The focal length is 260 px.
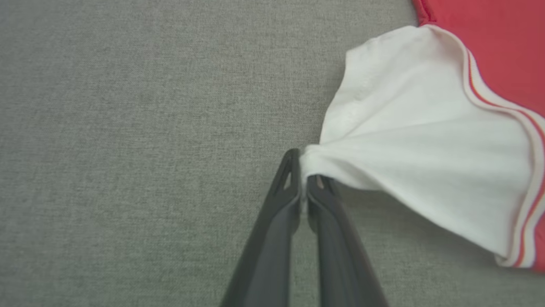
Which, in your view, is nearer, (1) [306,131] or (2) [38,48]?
(1) [306,131]

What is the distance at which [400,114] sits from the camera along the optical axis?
0.135 m

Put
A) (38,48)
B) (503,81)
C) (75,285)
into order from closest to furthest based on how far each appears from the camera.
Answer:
1. (75,285)
2. (503,81)
3. (38,48)

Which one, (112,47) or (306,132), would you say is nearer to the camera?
(306,132)

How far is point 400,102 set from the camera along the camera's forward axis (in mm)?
137

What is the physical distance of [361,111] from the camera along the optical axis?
0.135 m

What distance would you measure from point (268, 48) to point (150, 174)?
104mm

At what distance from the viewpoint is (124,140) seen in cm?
14.4

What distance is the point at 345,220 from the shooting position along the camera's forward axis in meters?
0.072

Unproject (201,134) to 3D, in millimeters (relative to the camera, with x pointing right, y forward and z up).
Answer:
(-39, 143, 10)

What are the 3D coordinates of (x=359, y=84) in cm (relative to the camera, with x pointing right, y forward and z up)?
(5.0, 14.0, 4.0)

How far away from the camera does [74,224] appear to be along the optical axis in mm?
131

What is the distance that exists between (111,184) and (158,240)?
1.53 inches

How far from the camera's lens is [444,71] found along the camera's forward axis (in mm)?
146

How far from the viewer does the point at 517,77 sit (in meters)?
0.151

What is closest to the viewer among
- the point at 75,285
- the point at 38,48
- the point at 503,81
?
the point at 75,285

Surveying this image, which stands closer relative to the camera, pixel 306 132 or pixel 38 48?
pixel 306 132

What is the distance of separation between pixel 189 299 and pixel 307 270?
5.5 centimetres

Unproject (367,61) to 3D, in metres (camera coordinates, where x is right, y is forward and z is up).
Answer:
(0.058, 0.146, 0.056)

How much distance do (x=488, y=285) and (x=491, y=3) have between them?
0.208 meters

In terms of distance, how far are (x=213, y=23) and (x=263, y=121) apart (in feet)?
0.281

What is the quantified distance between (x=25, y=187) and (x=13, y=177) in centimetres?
1.1

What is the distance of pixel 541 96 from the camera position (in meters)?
0.144
